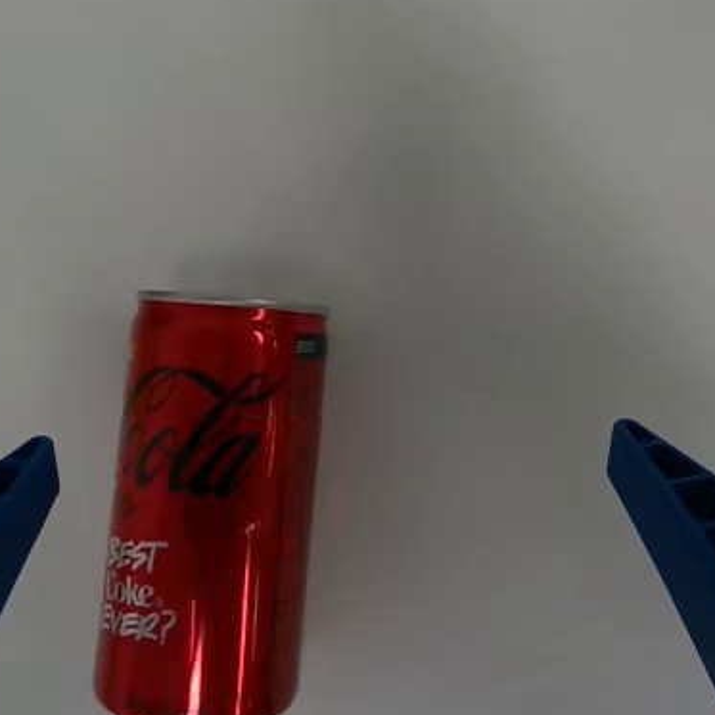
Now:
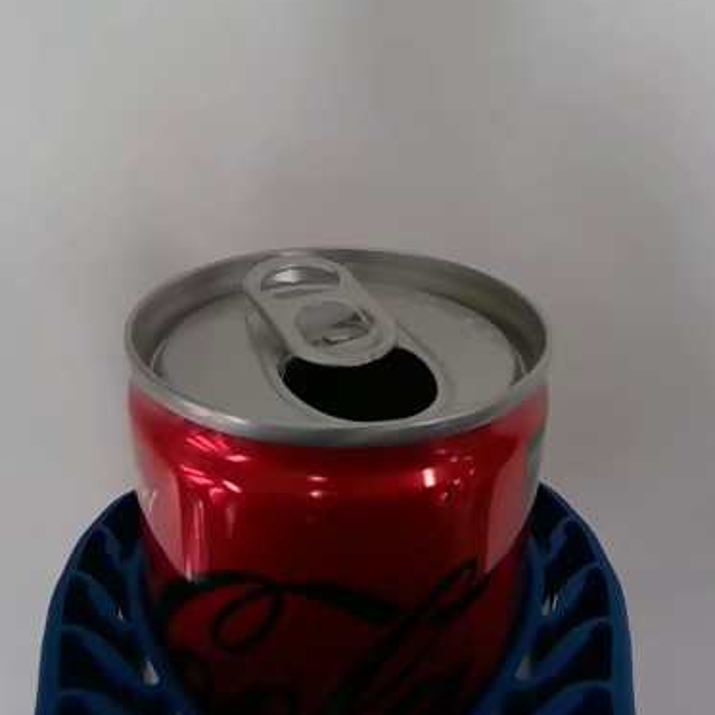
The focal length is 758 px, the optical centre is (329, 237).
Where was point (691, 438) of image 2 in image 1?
[407, 289]
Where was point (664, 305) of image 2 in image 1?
[364, 204]
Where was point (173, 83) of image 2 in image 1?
[10, 157]
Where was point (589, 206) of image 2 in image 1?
[298, 153]
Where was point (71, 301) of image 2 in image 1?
out of view
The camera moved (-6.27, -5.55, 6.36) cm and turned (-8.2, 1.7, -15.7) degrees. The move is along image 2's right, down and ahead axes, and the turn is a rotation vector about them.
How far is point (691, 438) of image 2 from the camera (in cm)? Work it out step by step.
Match in image 1: (407, 289)
Lens distortion: small
Corrected for the turn = (407, 289) rotated by (8.2, -1.7, 15.7) degrees = (382, 198)
Disparity in x = 382 - 691 = -309 px
Pixels from centre = 382 - 329 = 53 px
Depth = (focal length * move right - pixels from centre * move ahead) / disparity = (758 * (-6.27) - 53 * 6.36) / (-309) = (-4752.66 - 337.08) / (-309) = -5089.74 / (-309) = 16.5 cm
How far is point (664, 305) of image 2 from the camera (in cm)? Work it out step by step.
Match in image 1: (364, 204)
Lens distortion: small
Corrected for the turn = (364, 204) rotated by (8.2, -1.7, 15.7) degrees = (365, 103)
Disparity in x = 365 - 664 = -299 px
Pixels from centre = 365 - 329 = 36 px
Depth = (focal length * move right - pixels from centre * move ahead) / disparity = (758 * (-6.27) - 36 * 6.36) / (-299) = (-4752.66 - 228.96) / (-299) = -4981.62 / (-299) = 16.7 cm
